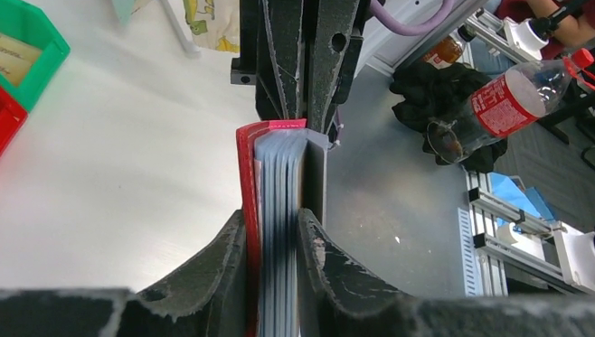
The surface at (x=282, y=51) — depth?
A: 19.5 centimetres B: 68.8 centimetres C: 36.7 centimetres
A: 19.5 centimetres
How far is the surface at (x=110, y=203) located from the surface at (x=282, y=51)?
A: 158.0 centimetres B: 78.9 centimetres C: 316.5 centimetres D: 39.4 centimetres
D: 39.4 centimetres
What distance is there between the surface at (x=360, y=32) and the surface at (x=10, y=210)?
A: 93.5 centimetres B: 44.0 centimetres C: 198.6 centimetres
B: 44.0 centimetres
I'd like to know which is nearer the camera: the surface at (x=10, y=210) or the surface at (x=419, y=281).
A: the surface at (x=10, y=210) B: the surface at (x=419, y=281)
A: the surface at (x=10, y=210)
